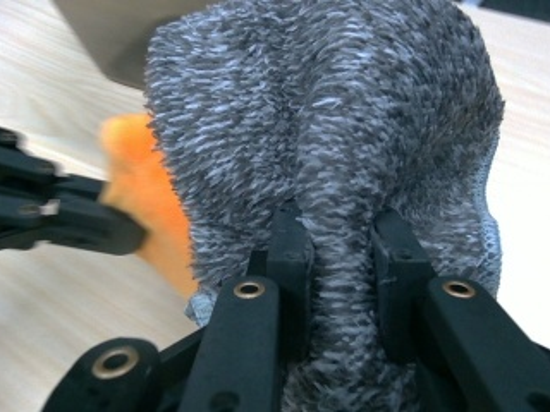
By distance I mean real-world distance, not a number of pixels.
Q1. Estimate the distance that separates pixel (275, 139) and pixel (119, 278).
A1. 197 millimeters

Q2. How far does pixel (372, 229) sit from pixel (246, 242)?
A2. 33 millimeters

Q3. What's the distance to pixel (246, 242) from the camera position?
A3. 99 millimeters

